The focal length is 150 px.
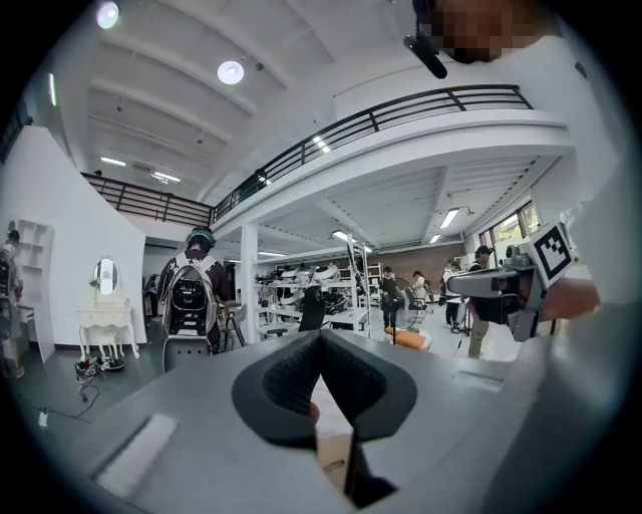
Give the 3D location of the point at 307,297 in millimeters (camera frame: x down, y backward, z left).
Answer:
(480, -1655, 139)

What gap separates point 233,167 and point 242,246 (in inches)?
132.02

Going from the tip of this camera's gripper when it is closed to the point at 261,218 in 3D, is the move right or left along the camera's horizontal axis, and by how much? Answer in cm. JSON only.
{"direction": "left", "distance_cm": 108.0}

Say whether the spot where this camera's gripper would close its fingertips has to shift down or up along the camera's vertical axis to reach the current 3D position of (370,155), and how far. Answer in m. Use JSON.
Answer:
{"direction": "up", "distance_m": 1.211}

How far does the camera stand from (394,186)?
7.272 ft

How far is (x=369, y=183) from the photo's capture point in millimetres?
1738

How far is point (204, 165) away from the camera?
4904 mm

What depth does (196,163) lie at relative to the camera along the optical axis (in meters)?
4.648

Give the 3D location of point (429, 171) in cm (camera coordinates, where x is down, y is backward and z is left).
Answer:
(-122.1, -175.4, -159.9)

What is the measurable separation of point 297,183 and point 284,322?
8.514 feet

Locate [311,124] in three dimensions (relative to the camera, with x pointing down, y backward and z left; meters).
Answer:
(-4.314, -4.114, 0.279)

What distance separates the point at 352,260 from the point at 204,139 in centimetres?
650.1

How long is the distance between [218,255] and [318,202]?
4850mm

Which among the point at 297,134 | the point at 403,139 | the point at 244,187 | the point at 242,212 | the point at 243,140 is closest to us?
the point at 403,139

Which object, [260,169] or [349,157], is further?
[260,169]

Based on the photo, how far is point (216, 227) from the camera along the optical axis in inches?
138.89

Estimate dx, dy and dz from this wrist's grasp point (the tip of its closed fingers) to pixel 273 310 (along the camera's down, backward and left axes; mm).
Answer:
(852, -2205, 762)

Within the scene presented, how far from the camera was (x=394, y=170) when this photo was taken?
4.807 ft

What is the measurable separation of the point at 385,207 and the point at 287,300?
2.660 m

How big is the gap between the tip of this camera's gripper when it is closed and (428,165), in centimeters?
198.9

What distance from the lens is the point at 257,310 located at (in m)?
2.578

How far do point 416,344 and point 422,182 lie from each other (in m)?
2.768

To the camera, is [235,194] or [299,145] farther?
[235,194]

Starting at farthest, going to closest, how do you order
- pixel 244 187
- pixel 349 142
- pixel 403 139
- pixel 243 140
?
pixel 243 140, pixel 244 187, pixel 349 142, pixel 403 139

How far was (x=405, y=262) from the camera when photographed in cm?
565.8

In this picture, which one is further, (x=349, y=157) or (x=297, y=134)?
(x=297, y=134)

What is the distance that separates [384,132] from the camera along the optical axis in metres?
1.355
